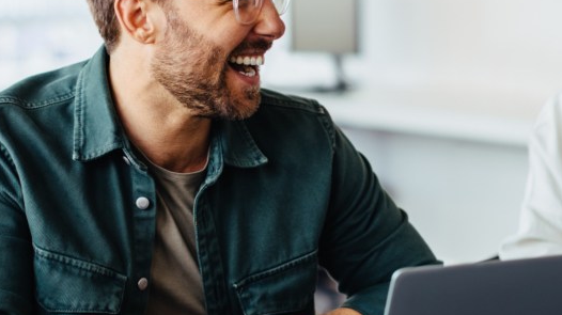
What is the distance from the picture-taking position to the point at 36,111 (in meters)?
1.86

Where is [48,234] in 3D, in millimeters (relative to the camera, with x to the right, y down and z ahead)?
(-320, 106, 1747)

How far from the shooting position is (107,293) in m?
1.79

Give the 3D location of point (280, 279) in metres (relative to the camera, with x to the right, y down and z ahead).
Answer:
(0.00, 0.19, 1.92)

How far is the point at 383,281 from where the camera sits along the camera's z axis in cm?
201

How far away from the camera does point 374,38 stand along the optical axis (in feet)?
17.7

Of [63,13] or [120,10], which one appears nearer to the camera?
[120,10]

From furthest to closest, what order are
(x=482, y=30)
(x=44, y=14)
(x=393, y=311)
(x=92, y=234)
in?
(x=44, y=14)
(x=482, y=30)
(x=92, y=234)
(x=393, y=311)

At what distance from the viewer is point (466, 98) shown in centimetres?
454

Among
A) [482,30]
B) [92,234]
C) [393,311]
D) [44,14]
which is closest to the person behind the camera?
[393,311]

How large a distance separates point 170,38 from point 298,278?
418mm

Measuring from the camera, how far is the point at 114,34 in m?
2.00

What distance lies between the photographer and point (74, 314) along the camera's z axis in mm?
1766

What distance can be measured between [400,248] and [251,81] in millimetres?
362

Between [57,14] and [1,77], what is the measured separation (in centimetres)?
58

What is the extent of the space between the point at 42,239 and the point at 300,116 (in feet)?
1.67

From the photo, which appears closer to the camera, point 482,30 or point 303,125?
point 303,125

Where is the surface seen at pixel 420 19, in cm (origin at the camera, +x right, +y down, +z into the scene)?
(57, -56, 511)

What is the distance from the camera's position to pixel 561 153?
7.57ft

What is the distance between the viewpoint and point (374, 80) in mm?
5395

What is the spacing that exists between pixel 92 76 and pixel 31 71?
4.92 m

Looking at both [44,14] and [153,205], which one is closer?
[153,205]

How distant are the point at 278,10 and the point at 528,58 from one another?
2713 mm
